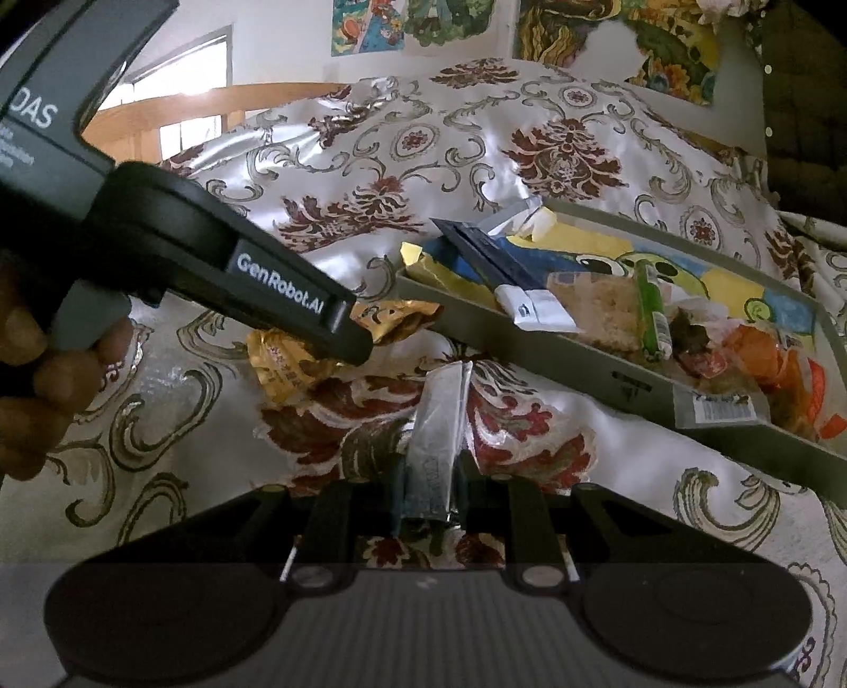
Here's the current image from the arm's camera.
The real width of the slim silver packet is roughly 2.0 centimeters.
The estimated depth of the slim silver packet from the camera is 14.6 centimeters.
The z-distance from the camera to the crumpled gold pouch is 17.4 centimeters.
